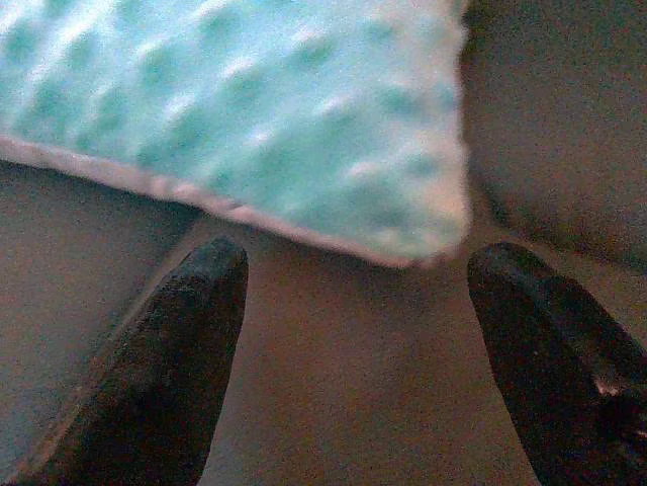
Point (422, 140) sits 4.1 inches from the camera.
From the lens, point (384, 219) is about 4.0 inches away.
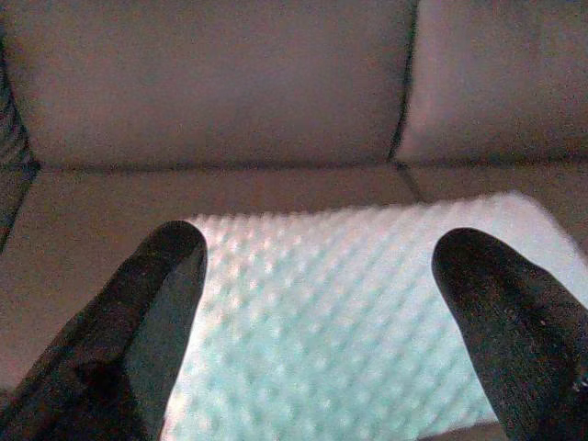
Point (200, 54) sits 18.2 inches from the camera.
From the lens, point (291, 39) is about 18.8 inches away.
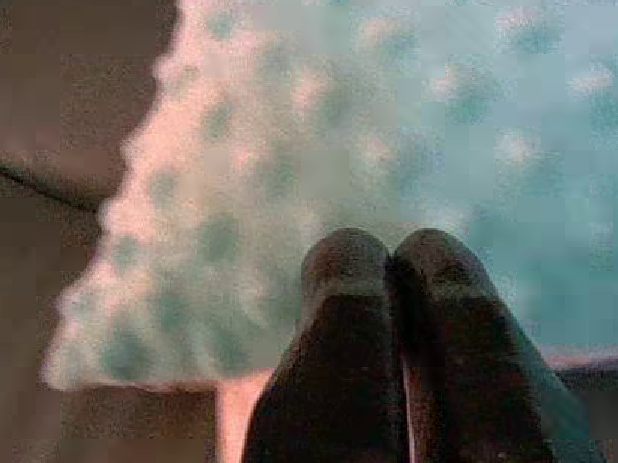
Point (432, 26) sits 5.0 inches from the camera.
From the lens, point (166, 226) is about 5.5 inches away.
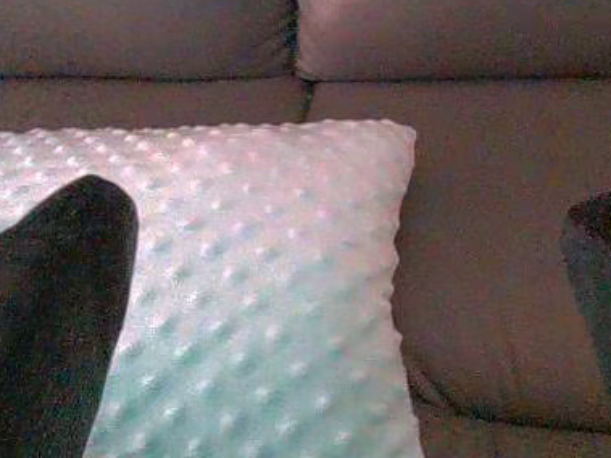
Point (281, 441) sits 12.3 inches from the camera.
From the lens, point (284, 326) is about 12.5 inches away.
